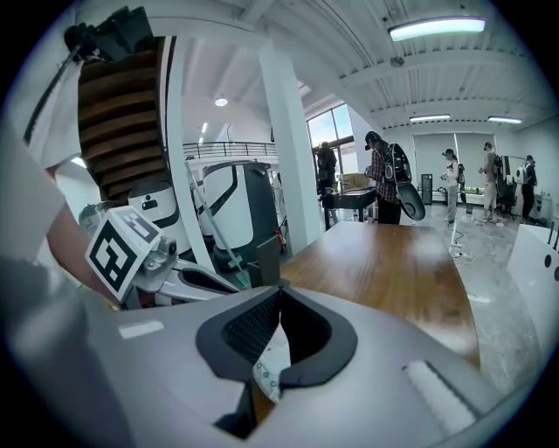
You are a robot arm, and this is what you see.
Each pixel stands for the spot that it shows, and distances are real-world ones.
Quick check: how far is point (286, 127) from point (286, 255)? 1.23 meters.
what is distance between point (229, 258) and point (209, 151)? 6.37 meters.
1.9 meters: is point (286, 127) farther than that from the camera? Nope.
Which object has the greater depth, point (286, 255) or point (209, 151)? Point (209, 151).
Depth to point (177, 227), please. 1.24 meters.
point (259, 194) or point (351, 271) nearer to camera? Point (351, 271).
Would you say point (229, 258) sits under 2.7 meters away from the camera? Yep.
